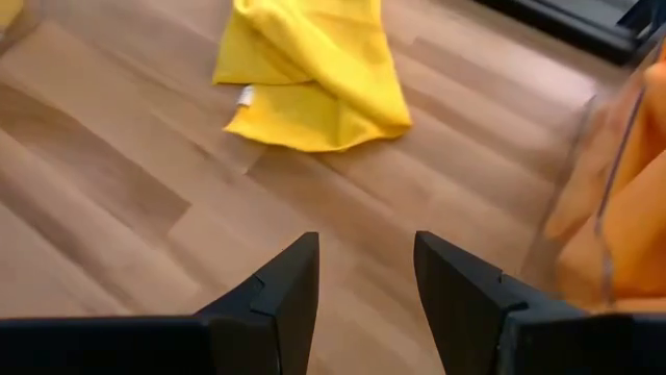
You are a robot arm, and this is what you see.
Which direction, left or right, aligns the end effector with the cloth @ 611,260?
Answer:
Right
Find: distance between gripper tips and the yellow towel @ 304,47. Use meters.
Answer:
0.225 m
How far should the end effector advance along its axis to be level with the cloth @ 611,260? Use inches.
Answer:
2.5 in
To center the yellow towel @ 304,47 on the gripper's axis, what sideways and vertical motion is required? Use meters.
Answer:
0.040 m left and 0.067 m up
